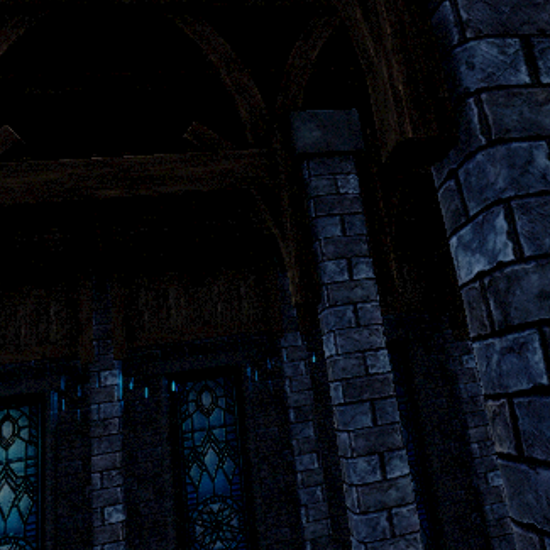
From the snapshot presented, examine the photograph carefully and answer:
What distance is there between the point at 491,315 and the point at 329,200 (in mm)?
3191

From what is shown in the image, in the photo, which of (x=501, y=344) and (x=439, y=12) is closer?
(x=501, y=344)

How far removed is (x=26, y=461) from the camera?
9.10 meters

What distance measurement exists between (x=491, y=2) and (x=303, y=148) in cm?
312

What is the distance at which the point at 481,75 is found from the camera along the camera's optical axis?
178cm

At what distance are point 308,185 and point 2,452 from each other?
276 inches

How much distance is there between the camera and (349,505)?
4532mm

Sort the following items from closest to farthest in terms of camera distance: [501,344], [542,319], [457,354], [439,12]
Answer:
[542,319] → [501,344] → [439,12] → [457,354]

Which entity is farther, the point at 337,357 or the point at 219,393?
the point at 219,393

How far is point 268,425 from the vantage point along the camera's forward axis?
30.3ft

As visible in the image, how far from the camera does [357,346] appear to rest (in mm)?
4609

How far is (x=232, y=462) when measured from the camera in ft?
30.5

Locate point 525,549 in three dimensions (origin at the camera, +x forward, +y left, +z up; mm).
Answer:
(1767, -827, -892)

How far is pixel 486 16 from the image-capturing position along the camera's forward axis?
5.98 feet

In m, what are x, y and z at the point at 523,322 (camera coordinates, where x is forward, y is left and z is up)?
(1.63, -0.78, -0.15)

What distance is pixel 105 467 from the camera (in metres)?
8.67

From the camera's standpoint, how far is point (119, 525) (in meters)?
8.52

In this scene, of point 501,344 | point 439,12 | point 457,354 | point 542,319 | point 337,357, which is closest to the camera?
point 542,319

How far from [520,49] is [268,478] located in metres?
8.35

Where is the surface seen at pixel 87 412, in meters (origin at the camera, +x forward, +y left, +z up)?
(9.10, 2.87, -2.10)

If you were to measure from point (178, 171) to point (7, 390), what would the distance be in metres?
5.69

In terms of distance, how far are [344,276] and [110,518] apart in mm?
5939

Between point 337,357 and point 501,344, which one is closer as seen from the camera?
point 501,344
